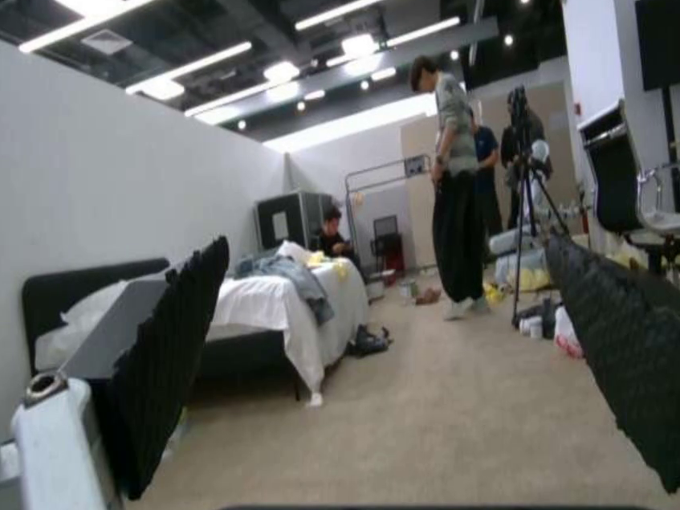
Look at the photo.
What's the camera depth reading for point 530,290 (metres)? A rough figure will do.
3.4 metres
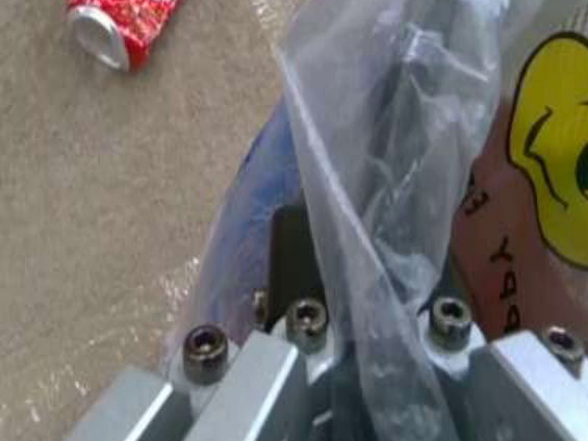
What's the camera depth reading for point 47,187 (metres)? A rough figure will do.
0.4 metres
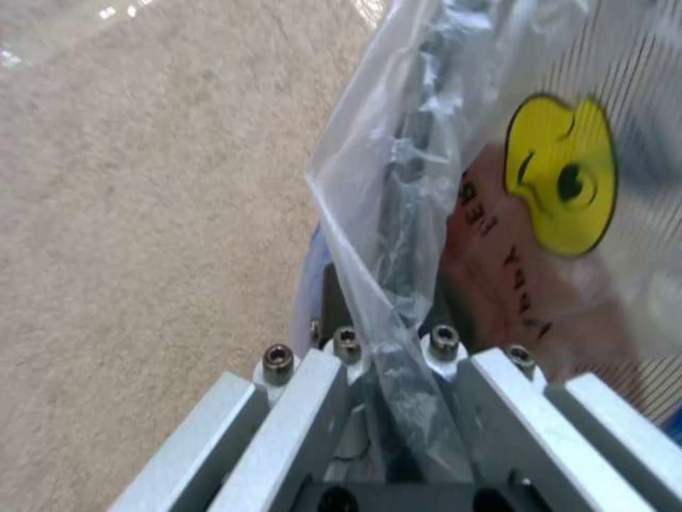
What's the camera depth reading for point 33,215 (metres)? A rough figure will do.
0.3 metres
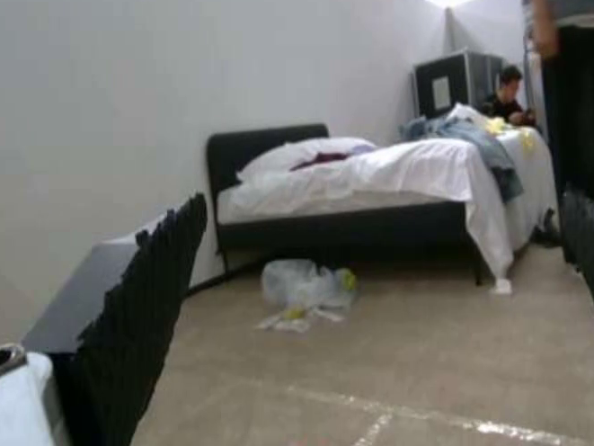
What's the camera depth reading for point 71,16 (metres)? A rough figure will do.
2.7 metres
